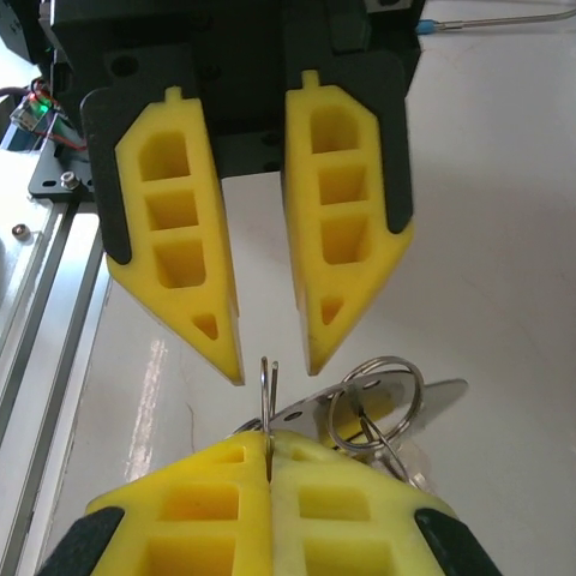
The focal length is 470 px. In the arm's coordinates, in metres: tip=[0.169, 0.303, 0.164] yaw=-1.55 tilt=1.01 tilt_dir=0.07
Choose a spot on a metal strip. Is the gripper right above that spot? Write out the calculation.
Metal strip: at (5, 510)
Going straight down, the gripper lands at: (289, 523)
Error right in the picture ≈ -0.146 m
Error up in the picture ≈ 0.005 m
Picture right, in the arm's axes = (cos(yaw), sin(yaw)) = (cos(-1.55), sin(-1.55)) = (0.021, -1.000)
Picture up, in the arm's axes = (-sin(yaw), cos(yaw)) = (1.000, 0.021)
Move = error right × picture right + error up × picture up = -0.146 × (0.021, -1.000) + 0.005 × (1.000, 0.021) = (0.002, 0.146) m
Target = tip + move = (0.169, 0.303) + (0.002, 0.146) = (0.171, 0.449) m
Length of the move = √(0.002² + 0.146²) = 0.146 m
Lined up (within 0.02 m)? 0.146 ≥ 0.02, so no
